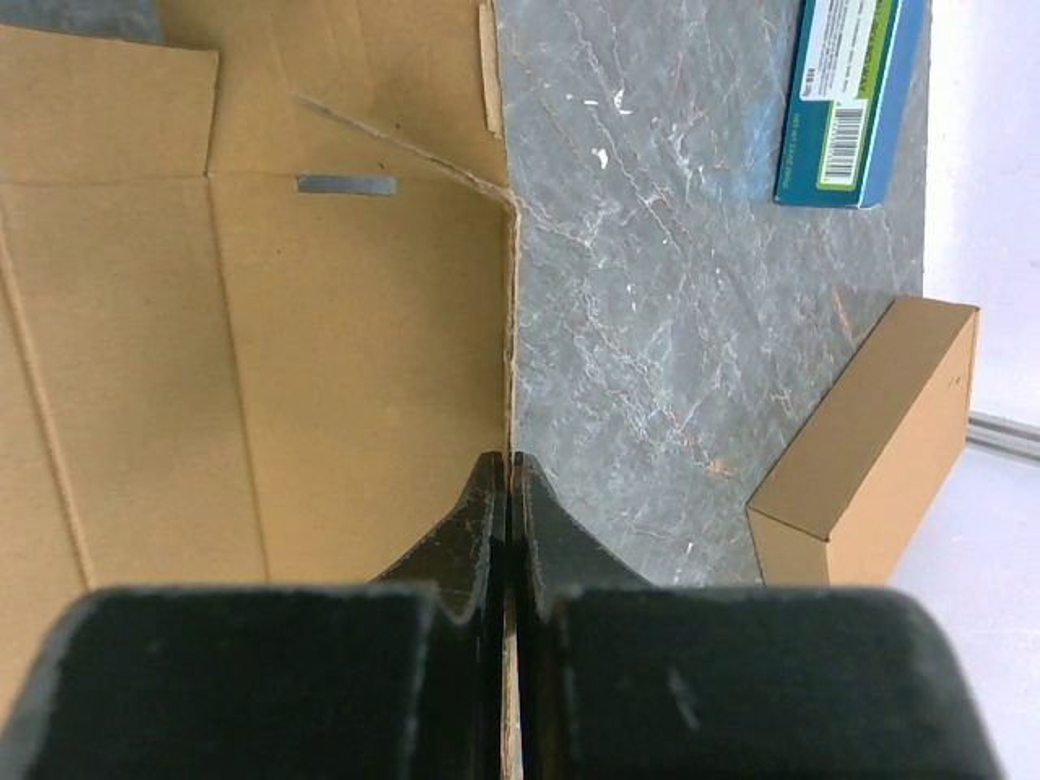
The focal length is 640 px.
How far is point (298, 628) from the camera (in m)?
0.033
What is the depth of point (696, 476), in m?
0.404
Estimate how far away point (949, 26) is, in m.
0.476
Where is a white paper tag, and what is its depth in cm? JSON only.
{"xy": [839, 33], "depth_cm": 32.8}
